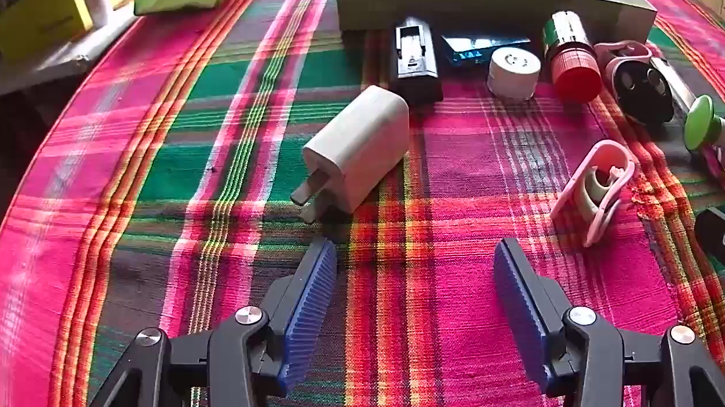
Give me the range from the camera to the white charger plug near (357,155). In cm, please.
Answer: Estimated at 12.1 cm.
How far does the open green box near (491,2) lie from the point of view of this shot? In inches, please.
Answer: It's about 8.5 in away.
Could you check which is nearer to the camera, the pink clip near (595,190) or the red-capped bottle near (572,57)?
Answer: The nearer one is the pink clip.
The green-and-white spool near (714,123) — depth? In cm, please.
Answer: 14.2 cm, roughly.
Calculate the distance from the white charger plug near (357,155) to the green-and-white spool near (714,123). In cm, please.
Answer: Close to 18.4 cm.
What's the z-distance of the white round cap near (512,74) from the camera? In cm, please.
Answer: It's 17.3 cm away.
